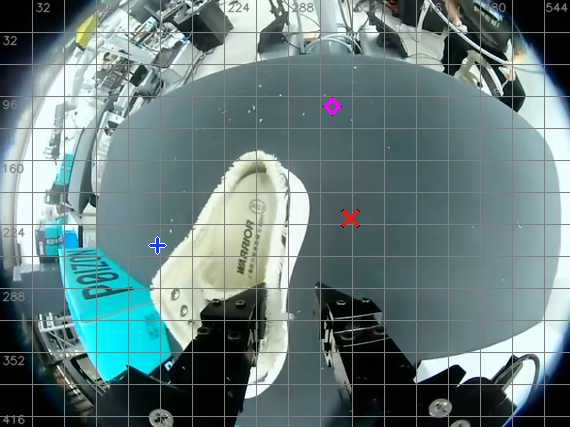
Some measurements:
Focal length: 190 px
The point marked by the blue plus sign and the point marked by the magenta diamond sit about 30.0 cm from each other.
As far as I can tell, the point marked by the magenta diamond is 17.4 cm from the camera.
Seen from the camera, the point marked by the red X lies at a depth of 16.5 cm.
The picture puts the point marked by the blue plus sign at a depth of 23.2 cm.
